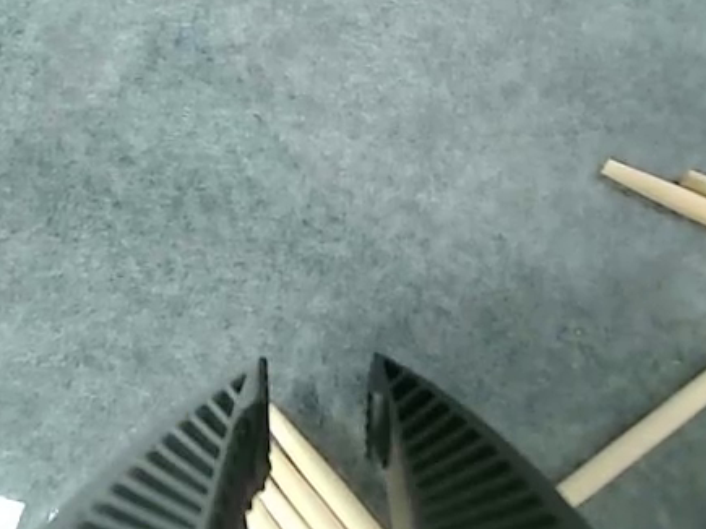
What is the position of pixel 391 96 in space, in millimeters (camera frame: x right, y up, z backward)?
(9, 38, -168)

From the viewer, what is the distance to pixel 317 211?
165 millimetres

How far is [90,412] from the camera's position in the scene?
160 millimetres

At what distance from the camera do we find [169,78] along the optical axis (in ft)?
0.552

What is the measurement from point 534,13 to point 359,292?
0.076 metres

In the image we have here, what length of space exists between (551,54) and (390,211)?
5.2cm

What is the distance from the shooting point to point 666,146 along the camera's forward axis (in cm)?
16.8

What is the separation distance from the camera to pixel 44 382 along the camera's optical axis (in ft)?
0.527

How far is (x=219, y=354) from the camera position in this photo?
0.531ft

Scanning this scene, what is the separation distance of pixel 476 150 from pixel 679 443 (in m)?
0.077

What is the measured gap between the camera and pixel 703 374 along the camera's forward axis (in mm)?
162

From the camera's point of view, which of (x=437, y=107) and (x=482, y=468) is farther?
(x=437, y=107)

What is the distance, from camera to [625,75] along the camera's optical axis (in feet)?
0.556

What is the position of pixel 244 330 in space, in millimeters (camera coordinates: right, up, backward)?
(-24, -15, -162)

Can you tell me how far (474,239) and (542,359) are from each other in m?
0.030

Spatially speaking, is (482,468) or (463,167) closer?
(482,468)

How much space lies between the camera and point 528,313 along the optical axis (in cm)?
16.4

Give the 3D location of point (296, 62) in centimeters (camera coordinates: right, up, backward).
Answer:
(-1.3, 4.7, -16.9)

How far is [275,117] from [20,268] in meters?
0.067

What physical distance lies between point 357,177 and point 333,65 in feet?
0.088
